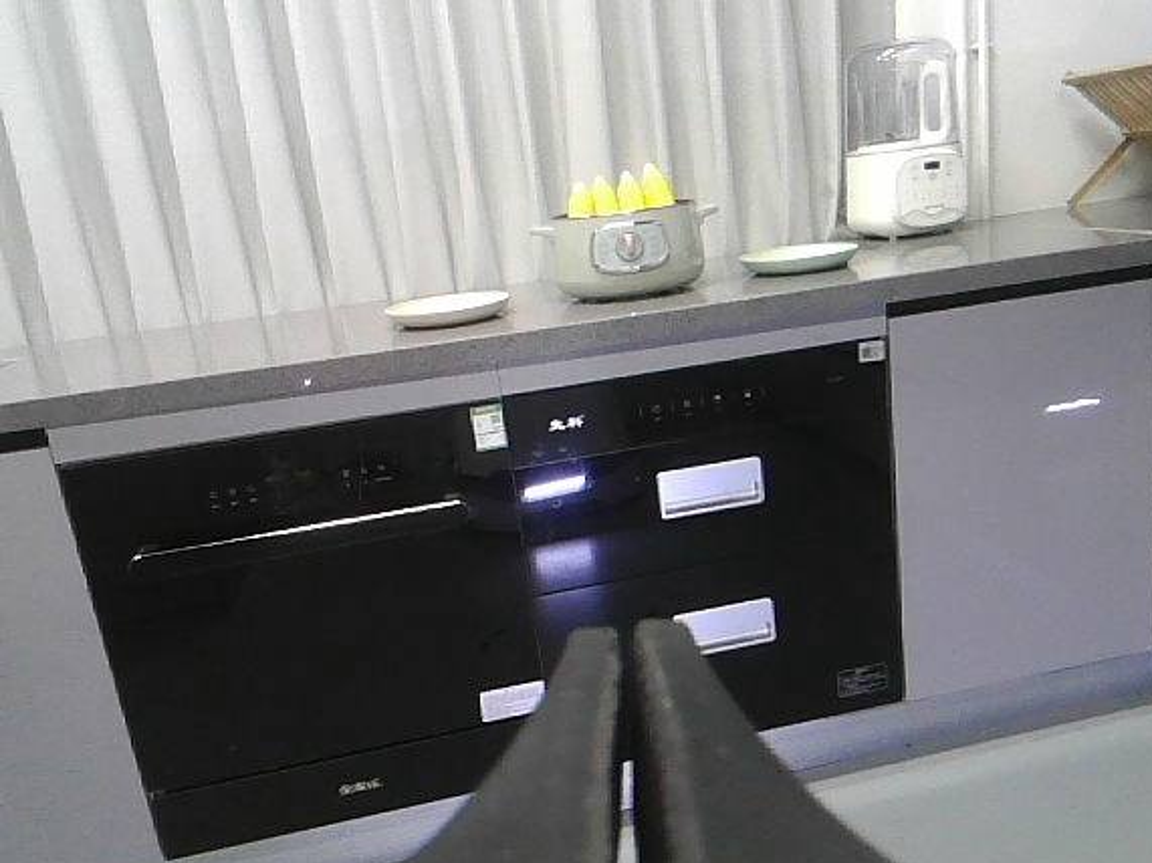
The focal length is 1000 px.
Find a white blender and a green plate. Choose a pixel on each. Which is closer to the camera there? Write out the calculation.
White blender: pixel (902, 138), depth ≈ 198.2 cm
Green plate: pixel (797, 255), depth ≈ 173.1 cm
Comparison: 173.1 < 198.2
Closer: green plate
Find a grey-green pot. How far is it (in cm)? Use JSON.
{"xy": [628, 251], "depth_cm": 151.0}
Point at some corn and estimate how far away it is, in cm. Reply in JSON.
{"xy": [626, 192], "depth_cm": 168.7}
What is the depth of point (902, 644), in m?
1.667
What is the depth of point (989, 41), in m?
2.071
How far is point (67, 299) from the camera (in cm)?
190.1
